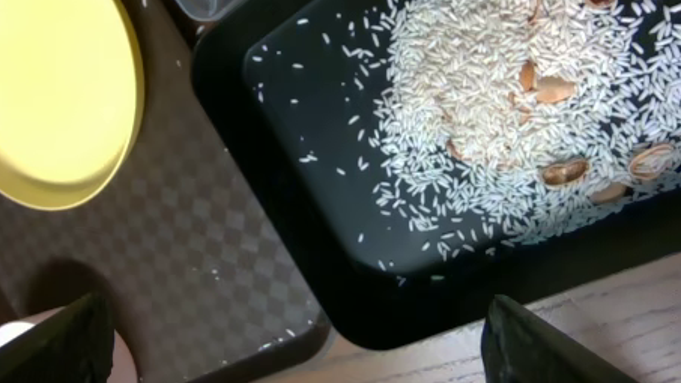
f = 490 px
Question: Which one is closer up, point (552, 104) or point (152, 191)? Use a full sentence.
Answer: Comparing how far point (552, 104) and point (152, 191) are from the camera, the nearer is point (552, 104).

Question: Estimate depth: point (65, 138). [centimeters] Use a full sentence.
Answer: In camera coordinates, point (65, 138) has a depth of 33 cm.

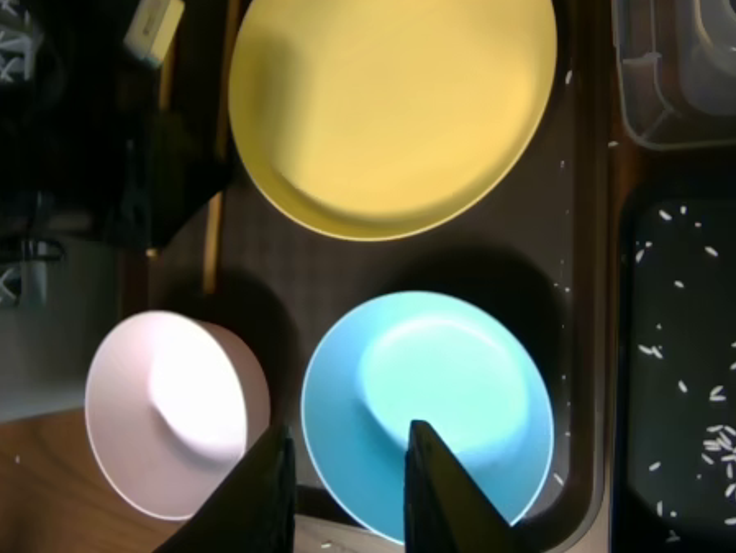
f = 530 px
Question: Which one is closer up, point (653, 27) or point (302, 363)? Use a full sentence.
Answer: Comparing how far point (653, 27) and point (302, 363) are from the camera, the nearer is point (653, 27).

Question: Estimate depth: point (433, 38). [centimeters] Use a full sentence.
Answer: In camera coordinates, point (433, 38) has a depth of 29 cm.

